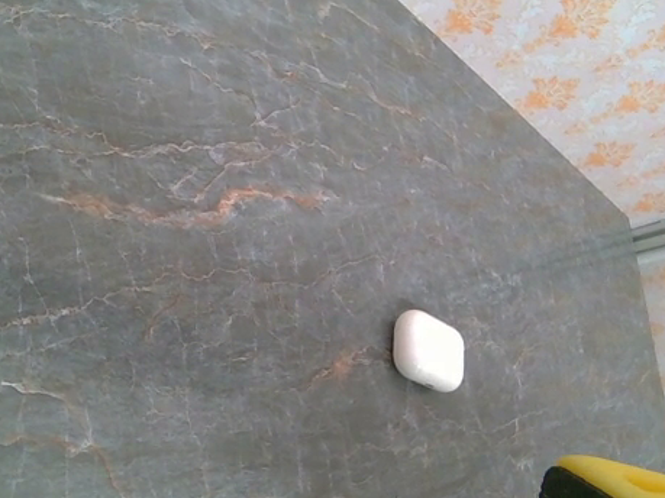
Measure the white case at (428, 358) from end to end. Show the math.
Physical span ≈ 4.6 cm
Edges: (428, 314), (428, 388)
Span in pixels = 388 - 314 = 74 px
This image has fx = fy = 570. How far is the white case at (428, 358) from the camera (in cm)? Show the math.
Distance from the camera = focal length * physical span / span in pixels = 570 * 4.6 / 74 = 35.4 cm
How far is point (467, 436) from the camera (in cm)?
38.9
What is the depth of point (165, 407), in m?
0.25
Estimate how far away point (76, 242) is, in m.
0.24
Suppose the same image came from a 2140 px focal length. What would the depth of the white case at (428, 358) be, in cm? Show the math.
Distance from the camera = focal length * physical span / span in pixels = 2140 * 4.6 / 74 = 133.0 cm
